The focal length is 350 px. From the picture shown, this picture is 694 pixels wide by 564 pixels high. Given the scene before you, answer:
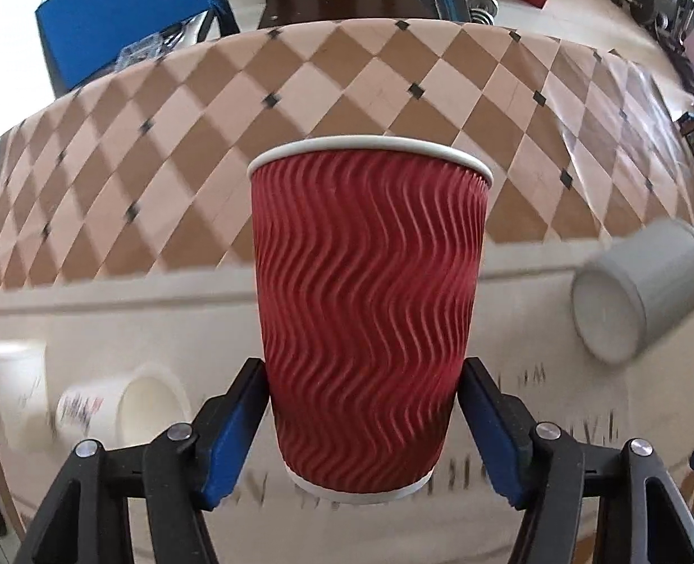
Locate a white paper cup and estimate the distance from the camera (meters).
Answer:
(124, 410), 0.158 meters

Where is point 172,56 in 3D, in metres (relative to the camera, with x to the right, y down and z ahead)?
(-0.183, -0.228, 0.264)

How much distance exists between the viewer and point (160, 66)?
263 mm

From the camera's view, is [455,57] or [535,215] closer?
[535,215]

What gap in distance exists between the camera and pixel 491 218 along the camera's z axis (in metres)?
0.237

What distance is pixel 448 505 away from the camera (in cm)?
20.7

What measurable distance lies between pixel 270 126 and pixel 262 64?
0.074 meters

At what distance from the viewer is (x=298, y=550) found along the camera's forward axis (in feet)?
0.665

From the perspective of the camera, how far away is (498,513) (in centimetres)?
20.4

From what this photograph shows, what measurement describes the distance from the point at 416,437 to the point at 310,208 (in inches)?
2.76

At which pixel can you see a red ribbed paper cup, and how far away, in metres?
[368, 312], 0.080 metres

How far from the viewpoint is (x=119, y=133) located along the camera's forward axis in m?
0.255

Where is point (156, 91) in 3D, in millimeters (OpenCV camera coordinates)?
(-187, -182, 259)

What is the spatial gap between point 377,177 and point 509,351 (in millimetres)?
199

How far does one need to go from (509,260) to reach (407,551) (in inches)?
9.31

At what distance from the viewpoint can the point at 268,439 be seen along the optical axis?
0.218 metres

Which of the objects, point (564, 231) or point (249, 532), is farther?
point (564, 231)

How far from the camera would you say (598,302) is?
18.5 centimetres

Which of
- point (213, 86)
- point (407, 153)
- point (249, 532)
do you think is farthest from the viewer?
point (213, 86)
